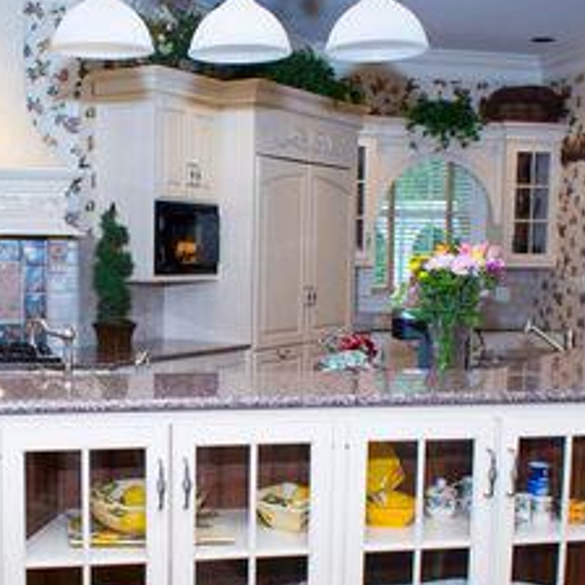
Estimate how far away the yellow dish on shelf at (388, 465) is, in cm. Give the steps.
Endpoints: (385, 442), (385, 491)
Real size ≈ 12.1 cm
Apparent size = 491 − 442 = 49 px
Focal length ≈ 1110 px
Distance = focal length × real size / apparent size = 1110 × 12.1 / 49 = 274.1 cm
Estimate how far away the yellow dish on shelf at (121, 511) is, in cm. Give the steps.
Endpoints: (126, 478), (126, 537)
Real size ≈ 13.5 cm
Apparent size = 537 − 478 = 59 px
Distance = focal length × real size / apparent size = 1110 × 13.5 / 59 = 254.0 cm
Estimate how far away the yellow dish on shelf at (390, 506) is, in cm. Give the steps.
Endpoints: (365, 509), (415, 509)
Real size ≈ 12.3 cm
Apparent size = 415 − 365 = 50 px
Distance = focal length × real size / apparent size = 1110 × 12.3 / 50 = 273.1 cm
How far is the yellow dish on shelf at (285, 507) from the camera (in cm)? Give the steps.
Endpoints: (255, 507), (309, 507)
Real size ≈ 13.0 cm
Apparent size = 309 − 255 = 54 px
Distance = focal length × real size / apparent size = 1110 × 13.0 / 54 = 267.2 cm
